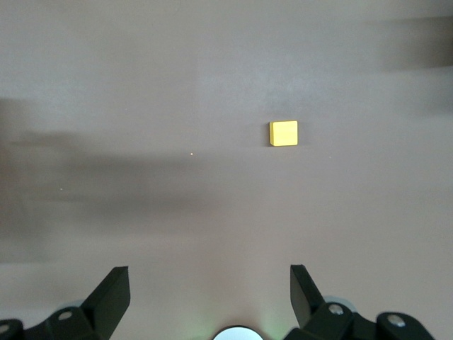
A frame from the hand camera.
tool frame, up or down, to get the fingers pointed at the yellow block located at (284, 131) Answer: up
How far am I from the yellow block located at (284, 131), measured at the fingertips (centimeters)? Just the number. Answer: 43.8
